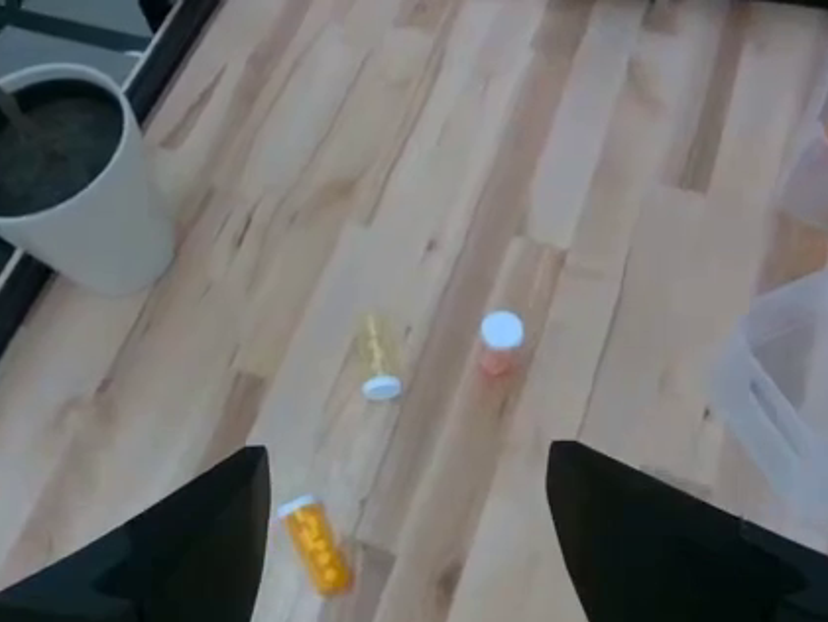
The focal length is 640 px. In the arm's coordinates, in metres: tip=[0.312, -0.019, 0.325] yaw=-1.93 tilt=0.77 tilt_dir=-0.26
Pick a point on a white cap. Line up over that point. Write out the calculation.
White cap: at (500, 345)
Going straight down, the gripper lands at: (415, 599)
Error right in the picture ~ 0.061 m
Error up in the picture ~ 0.150 m
Picture right, in the arm's axes = (cos(yaw), sin(yaw)) = (cos(-1.93), sin(-1.93)) = (-0.352, -0.936)
Picture up, in the arm's axes = (-sin(yaw), cos(yaw)) = (0.936, -0.352)
Move = error right * picture right + error up * picture up = 0.061 * (-0.352, -0.936) + 0.150 * (0.936, -0.352) = (0.119, -0.110) m
New position = tip + move = (0.312, -0.019) + (0.119, -0.110) = (0.431, -0.129) m
Length of the move = sqrt(0.119**2 + (-0.110)**2) = 0.162 m
Already lined up (within 0.02 m)? 0.162 >= 0.02, so no
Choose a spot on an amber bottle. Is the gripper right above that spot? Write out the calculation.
Amber bottle: at (315, 546)
Going straight down, the gripper lands at: (415, 599)
Error right in the picture ~ -0.065 m
Error up in the picture ~ 0.033 m
Picture right, in the arm's axes = (cos(yaw), sin(yaw)) = (cos(-1.93), sin(-1.93)) = (-0.352, -0.936)
Picture up, in the arm's axes = (-sin(yaw), cos(yaw)) = (0.936, -0.352)
Move = error right * picture right + error up * picture up = -0.065 * (-0.352, -0.936) + 0.033 * (0.936, -0.352) = (0.054, 0.049) m
New position = tip + move = (0.312, -0.019) + (0.054, 0.049) = (0.366, 0.030) m
Length of the move = sqrt(0.054**2 + 0.049**2) = 0.073 m
Lined up (within 0.02 m)? 0.073 >= 0.02, so no
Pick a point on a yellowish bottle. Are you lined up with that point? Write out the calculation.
Yellowish bottle: at (380, 363)
Going straight down, the gripper lands at: (415, 599)
Error right in the picture ~ -0.020 m
Error up in the picture ~ 0.166 m
Picture right, in the arm's axes = (cos(yaw), sin(yaw)) = (cos(-1.93), sin(-1.93)) = (-0.352, -0.936)
Picture up, in the arm's axes = (-sin(yaw), cos(yaw)) = (0.936, -0.352)
Move = error right * picture right + error up * picture up = -0.020 * (-0.352, -0.936) + 0.166 * (0.936, -0.352) = (0.162, -0.040) m
New position = tip + move = (0.312, -0.019) + (0.162, -0.040) = (0.474, -0.059) m
Length of the move = sqrt(0.162**2 + (-0.040)**2) = 0.167 m
Lined up (within 0.02 m)? 0.167 >= 0.02, so no
